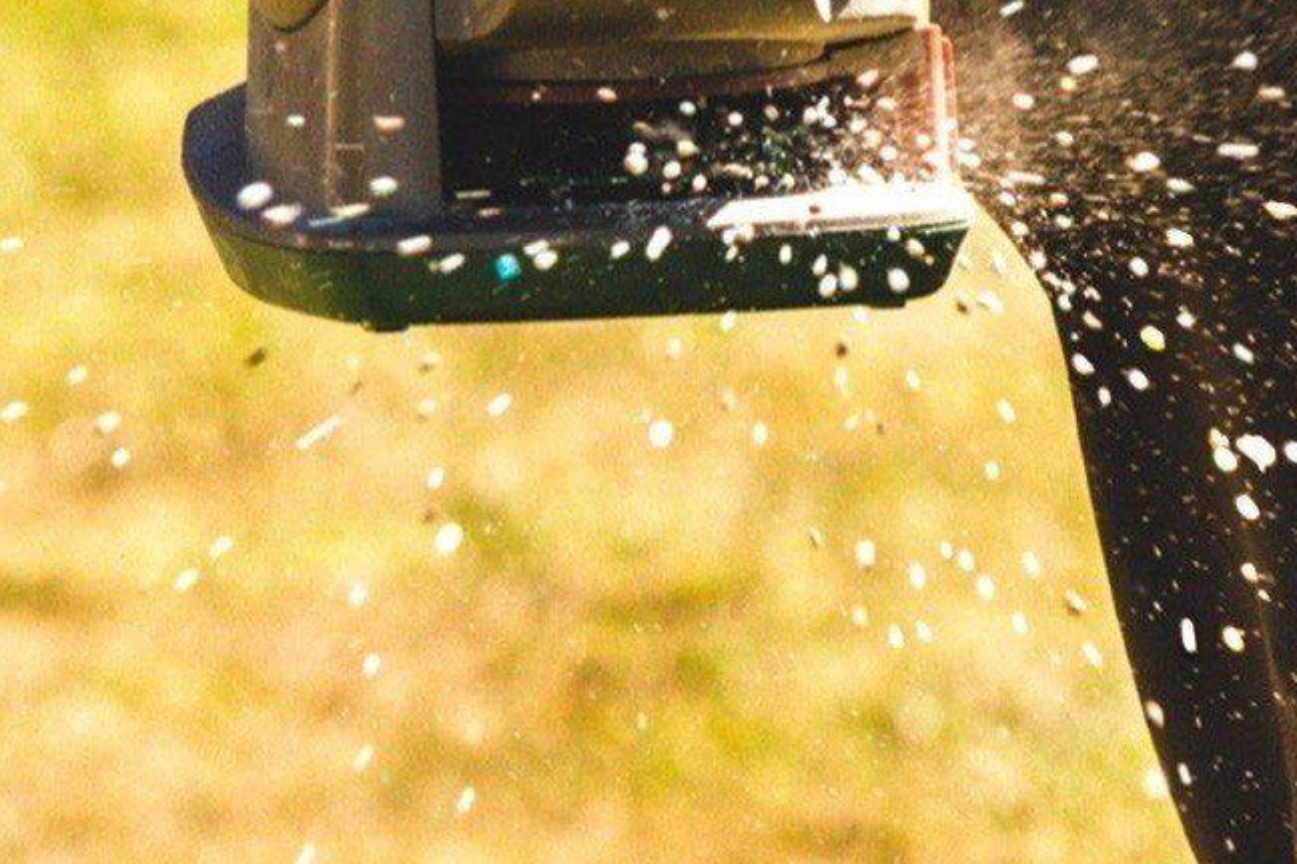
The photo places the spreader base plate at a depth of 1.136 m.
